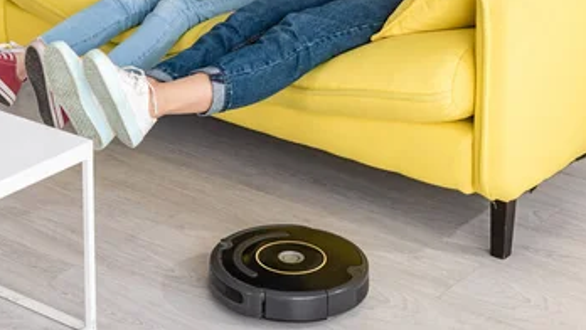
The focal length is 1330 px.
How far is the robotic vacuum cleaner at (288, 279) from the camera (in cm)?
244.1
